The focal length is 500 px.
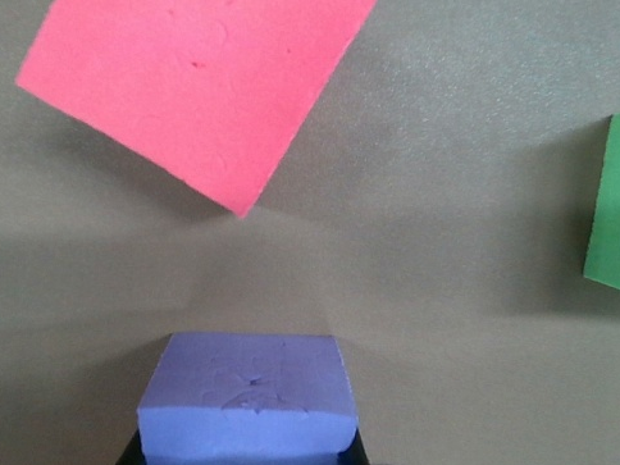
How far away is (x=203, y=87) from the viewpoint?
0.112 meters

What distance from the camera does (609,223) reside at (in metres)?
0.177

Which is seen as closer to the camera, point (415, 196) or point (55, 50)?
point (55, 50)

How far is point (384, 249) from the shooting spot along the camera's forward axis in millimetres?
182

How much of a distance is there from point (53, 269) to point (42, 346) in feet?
0.098

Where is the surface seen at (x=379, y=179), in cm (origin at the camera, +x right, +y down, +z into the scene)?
(2.5, -1.8, 17.9)

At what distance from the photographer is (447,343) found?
7.42 inches

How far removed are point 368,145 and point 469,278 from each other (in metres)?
0.062

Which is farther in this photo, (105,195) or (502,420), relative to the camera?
(502,420)

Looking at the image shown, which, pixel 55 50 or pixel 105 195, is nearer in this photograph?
pixel 55 50

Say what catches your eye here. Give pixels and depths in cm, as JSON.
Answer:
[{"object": "purple block", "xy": [246, 436], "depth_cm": 12.5}]

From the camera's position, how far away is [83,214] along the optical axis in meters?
0.171

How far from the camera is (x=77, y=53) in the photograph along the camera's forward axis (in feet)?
0.356

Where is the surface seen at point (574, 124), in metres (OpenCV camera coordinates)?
(0.094, -0.038, 0.182)

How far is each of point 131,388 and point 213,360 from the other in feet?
0.161

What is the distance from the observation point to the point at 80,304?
0.575ft

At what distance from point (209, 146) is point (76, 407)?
12.7cm

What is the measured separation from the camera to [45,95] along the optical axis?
109mm
